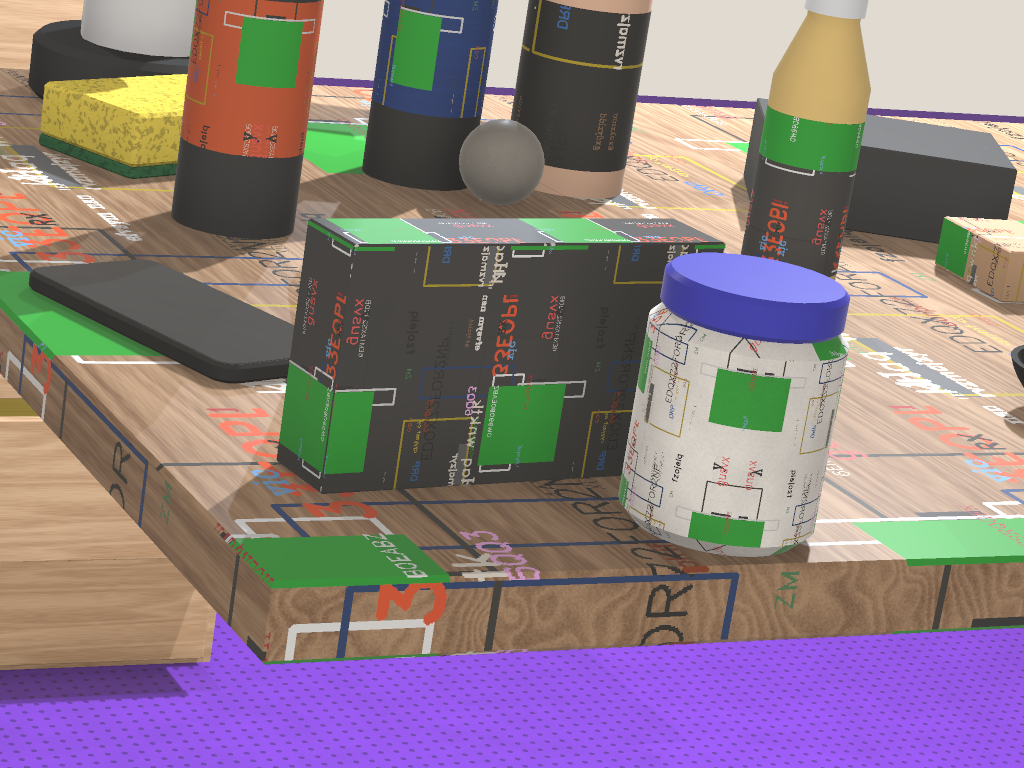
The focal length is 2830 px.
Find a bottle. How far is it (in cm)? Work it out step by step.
Pixel: (811, 141)
Opposite edges: (764, 124), (861, 141)
Size in pixels = sqrt((861 - 764)^2 + (141 - 124)^2) = 98 px
Real size: about 4.7 cm
Depth = focal length * real size / size in pixels = 2830 * 4.7 / 98 = 135.7 cm
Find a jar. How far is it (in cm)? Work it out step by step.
Pixel: (735, 404)
Opposite edges: (708, 552), (762, 258)
Size in pixels = sqrt((762 - 708)^2 + (552 - 258)^2) = 299 px
Real size: about 11.2 cm
Depth = focal length * real size / size in pixels = 2830 * 11.2 / 299 = 106.0 cm
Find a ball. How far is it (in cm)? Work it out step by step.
Pixel: (501, 162)
Opposite edges: (472, 192), (531, 132)
Size in pixels = sqrt((531 - 472)^2 + (192 - 132)^2) = 84 px
Real size: about 4.4 cm
Depth = focal length * real size / size in pixels = 2830 * 4.4 / 84 = 148.2 cm
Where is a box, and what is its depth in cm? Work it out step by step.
Pixel: (470, 348)
Opposite edges: (500, 482), (502, 219)
Size in pixels = sqrt((502 - 500)^2 + (482 - 219)^2) = 263 px
Real size: about 9.8 cm
Depth = focal length * real size / size in pixels = 2830 * 9.8 / 263 = 105.5 cm
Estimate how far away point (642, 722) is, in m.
2.995
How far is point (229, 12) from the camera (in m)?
1.323
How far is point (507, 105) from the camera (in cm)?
177.0
